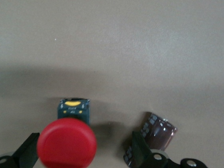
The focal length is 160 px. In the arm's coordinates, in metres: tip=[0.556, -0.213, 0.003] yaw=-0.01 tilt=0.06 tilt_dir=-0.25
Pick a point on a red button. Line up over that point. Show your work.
Red button: pixel (66, 144)
Spot straight below the gripper: (87, 130)
Error right in the image ≈ -0.011 m
Error up in the image ≈ 0.026 m (as if seen from straight overhead; perspective puts the point's pixel below the landing spot)
Image right, in the arm's axes = (cos(yaw), sin(yaw)) = (cos(-0.01), sin(-0.01)) = (1.000, -0.010)
Image up, in the arm's axes = (-sin(yaw), cos(yaw)) = (0.010, 1.000)
Move = error right * image right + error up * image up = -0.011 * (1.000, -0.010) + 0.026 * (0.010, 1.000) = (-0.011, 0.026) m
New position = tip + move = (0.556, -0.213) + (-0.011, 0.026) = (0.545, -0.187) m
Length of the move = sqrt((-0.011)^2 + 0.026^2) = 0.028 m
Lined up already (within 0.02 m)? 0.028 >= 0.02, so no
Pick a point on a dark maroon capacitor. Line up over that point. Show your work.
Dark maroon capacitor: pixel (159, 129)
Spot straight below the gripper: (87, 130)
Error right in the image ≈ 0.074 m
Error up in the image ≈ 0.008 m
Image right, in the arm's axes = (cos(yaw), sin(yaw)) = (cos(-0.01), sin(-0.01)) = (1.000, -0.010)
Image up, in the arm's axes = (-sin(yaw), cos(yaw)) = (0.010, 1.000)
Move = error right * image right + error up * image up = 0.074 * (1.000, -0.010) + 0.008 * (0.010, 1.000) = (0.074, 0.007) m
New position = tip + move = (0.556, -0.213) + (0.074, 0.007) = (0.630, -0.206) m
Length of the move = sqrt(0.074^2 + 0.007^2) = 0.074 m
Lined up already (within 0.02 m)? 0.074 >= 0.02, so no
